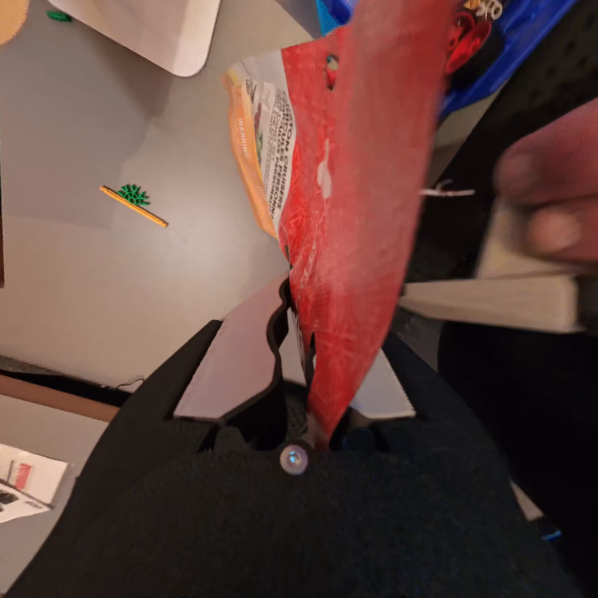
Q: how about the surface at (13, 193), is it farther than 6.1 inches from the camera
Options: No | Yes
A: Yes
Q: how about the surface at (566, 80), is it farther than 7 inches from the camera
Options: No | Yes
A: Yes
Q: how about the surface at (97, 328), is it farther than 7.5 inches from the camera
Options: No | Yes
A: Yes
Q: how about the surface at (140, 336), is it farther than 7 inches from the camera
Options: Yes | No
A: Yes
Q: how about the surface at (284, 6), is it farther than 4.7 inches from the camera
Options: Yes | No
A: Yes
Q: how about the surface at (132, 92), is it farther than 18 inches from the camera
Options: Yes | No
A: No
